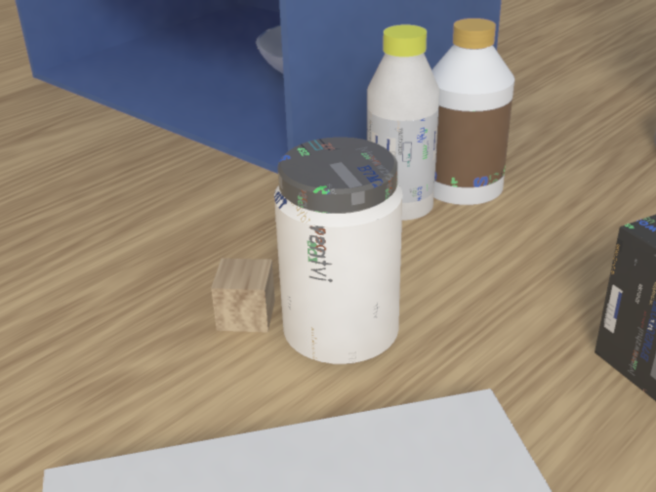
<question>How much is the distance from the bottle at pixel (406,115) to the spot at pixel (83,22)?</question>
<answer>~51.0 centimetres</answer>
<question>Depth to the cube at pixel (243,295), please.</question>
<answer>~49.8 centimetres</answer>
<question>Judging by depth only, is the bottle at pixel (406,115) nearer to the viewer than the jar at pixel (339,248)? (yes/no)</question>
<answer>no</answer>
